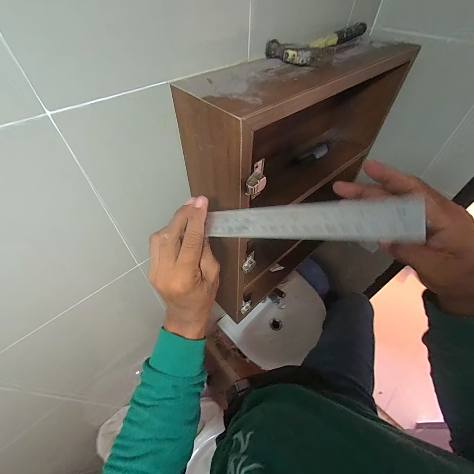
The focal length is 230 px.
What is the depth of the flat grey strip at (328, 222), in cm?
20.4
